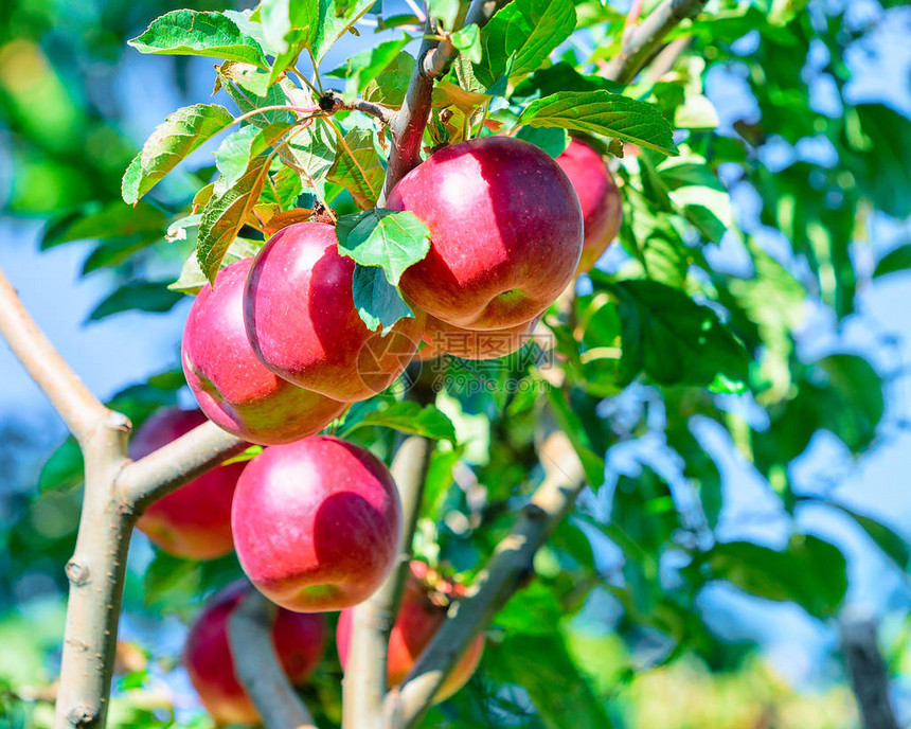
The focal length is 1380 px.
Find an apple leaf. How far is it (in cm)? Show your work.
Position in the image: (603, 118)
Opposite edges: (531, 103), (671, 130)
Span in the image = sqrt((671 - 531)**2 + (130 - 103)**2) = 143 px
True span ~ 5.8 cm
Distance = focal length * true span / span in the image = 1380 * 5.8 / 143 = 56.0 cm
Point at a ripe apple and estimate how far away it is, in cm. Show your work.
Position in the image: (490, 232)
Opposite edges: (486, 330), (495, 137)
Span in the image = sqrt((495 - 486)**2 + (330 - 137)**2) = 193 px
True span ~ 7.6 cm
Distance = focal length * true span / span in the image = 1380 * 7.6 / 193 = 54.3 cm
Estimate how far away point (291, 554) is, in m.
0.69
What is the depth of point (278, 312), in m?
0.56
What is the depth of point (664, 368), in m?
0.77
